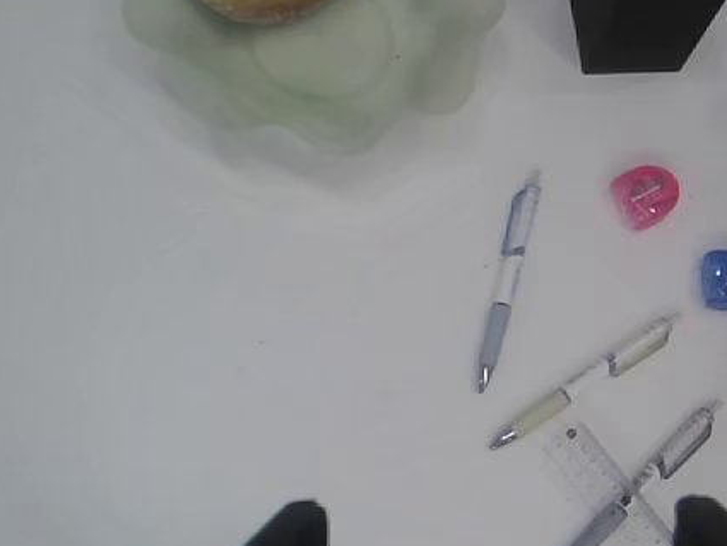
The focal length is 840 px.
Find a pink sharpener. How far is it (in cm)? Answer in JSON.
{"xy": [649, 190], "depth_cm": 53.5}
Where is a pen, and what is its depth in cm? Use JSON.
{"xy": [524, 207], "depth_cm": 52.5}
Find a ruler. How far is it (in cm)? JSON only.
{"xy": [592, 478], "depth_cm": 49.2}
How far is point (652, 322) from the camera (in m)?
0.527
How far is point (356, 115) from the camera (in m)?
0.524
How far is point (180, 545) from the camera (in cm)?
44.8
